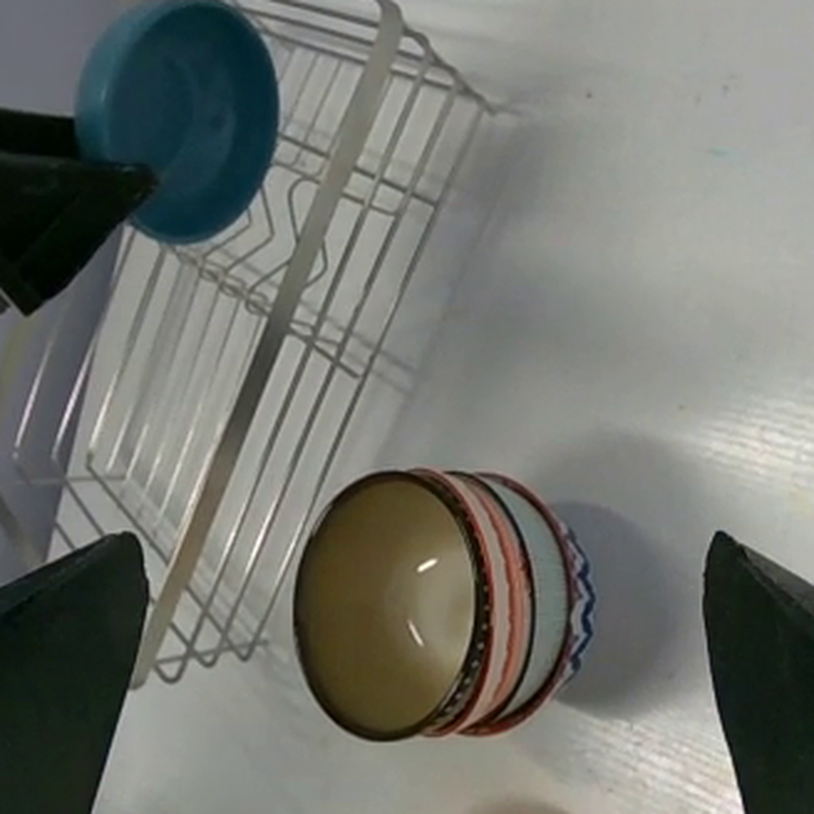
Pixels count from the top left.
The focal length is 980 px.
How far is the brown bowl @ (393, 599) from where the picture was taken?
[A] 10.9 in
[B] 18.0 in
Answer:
[B] 18.0 in
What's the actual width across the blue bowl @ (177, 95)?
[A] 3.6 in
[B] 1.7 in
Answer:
[A] 3.6 in
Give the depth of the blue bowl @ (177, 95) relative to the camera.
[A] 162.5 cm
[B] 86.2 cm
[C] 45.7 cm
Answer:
[C] 45.7 cm
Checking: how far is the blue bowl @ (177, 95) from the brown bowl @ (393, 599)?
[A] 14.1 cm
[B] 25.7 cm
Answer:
[B] 25.7 cm
